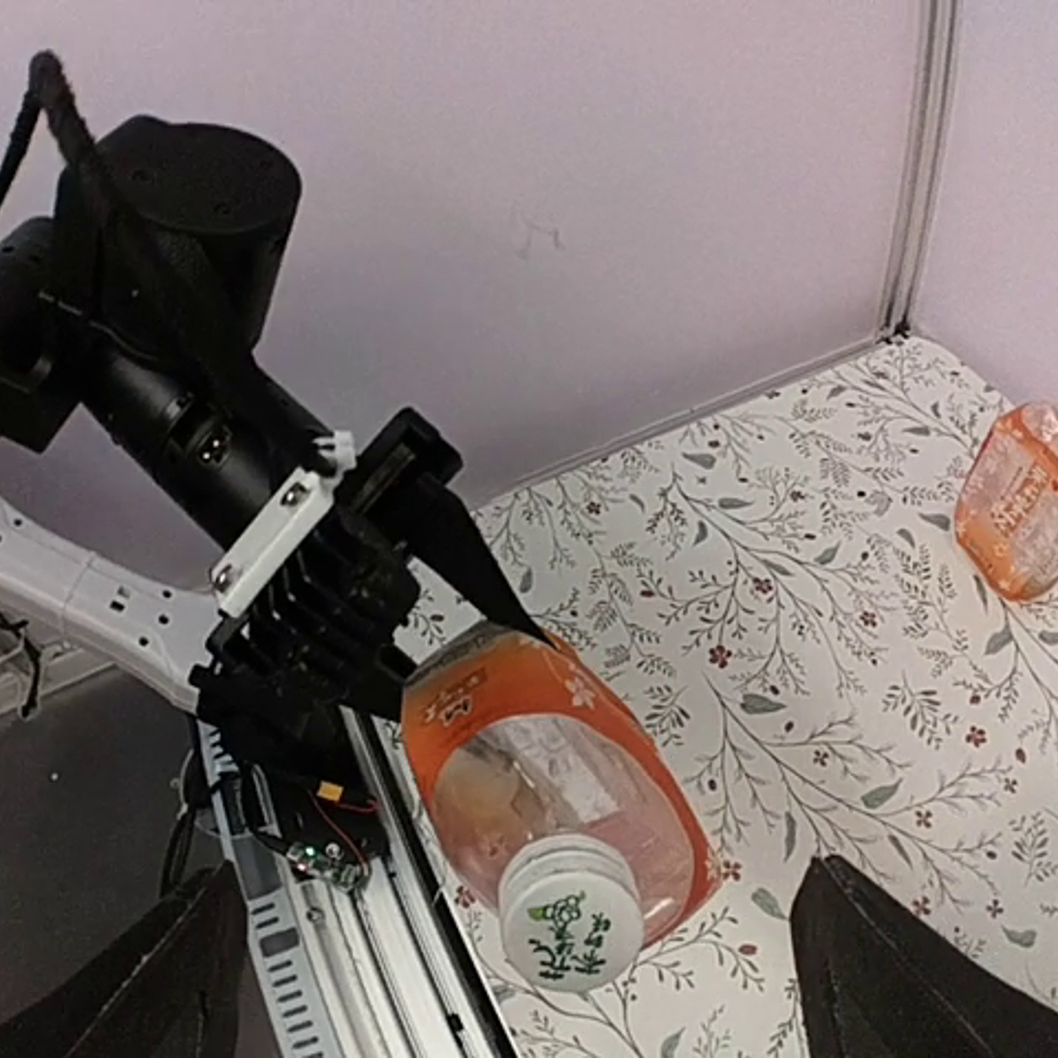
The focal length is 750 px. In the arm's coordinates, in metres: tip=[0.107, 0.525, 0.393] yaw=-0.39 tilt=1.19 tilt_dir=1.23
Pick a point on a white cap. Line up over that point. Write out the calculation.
White cap: at (571, 909)
Going straight down, the gripper lands at: (555, 973)
Error right in the image ≈ 0.005 m
Error up in the image ≈ 0.013 m
Image right, in the arm's axes = (cos(yaw), sin(yaw)) = (cos(-0.39), sin(-0.39)) = (0.925, -0.380)
Image up, in the arm's axes = (-sin(yaw), cos(yaw)) = (0.380, 0.925)
Move = error right · image right + error up · image up = 0.005 · (0.925, -0.380) + 0.013 · (0.380, 0.925) = (0.010, 0.010) m
Target = tip + move = (0.107, 0.525) + (0.010, 0.010) = (0.117, 0.535) m
Length of the move = √(0.010² + 0.010²) = 0.014 m
Lined up already (within 0.02 m)? 0.014 < 0.02, so yes
